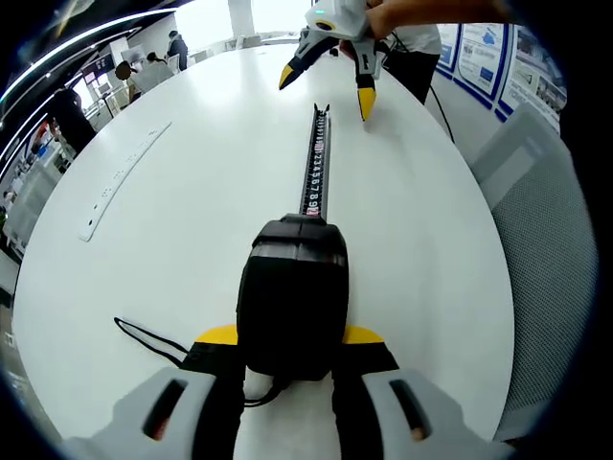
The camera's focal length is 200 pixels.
Question: What is the distance between the camera and the white table at 192,240?
Answer: About 0.173 m from the camera.

Question: I need to know which is nearer the camera, the point at 369,87 or the point at 280,122.
Answer: That's the point at 369,87.

Question: How far from the camera would you say the point at 397,213 is?
Answer: Roughly 0.185 m from the viewpoint.

Question: Is the point at 389,383 more remote from the camera than the point at 397,280?
Answer: no

